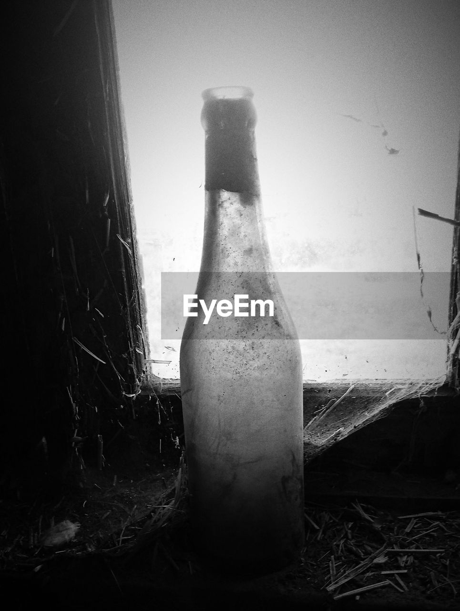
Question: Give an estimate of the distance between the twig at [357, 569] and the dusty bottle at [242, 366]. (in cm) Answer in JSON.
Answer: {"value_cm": 11.8}

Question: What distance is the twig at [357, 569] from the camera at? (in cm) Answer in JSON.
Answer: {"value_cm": 30.2}

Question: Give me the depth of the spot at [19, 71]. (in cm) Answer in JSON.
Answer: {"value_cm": 32.3}

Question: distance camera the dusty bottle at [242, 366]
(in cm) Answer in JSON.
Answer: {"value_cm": 29.6}

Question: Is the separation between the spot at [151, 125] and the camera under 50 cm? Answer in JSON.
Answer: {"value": true}

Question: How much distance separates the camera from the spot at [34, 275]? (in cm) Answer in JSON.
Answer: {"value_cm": 34.5}

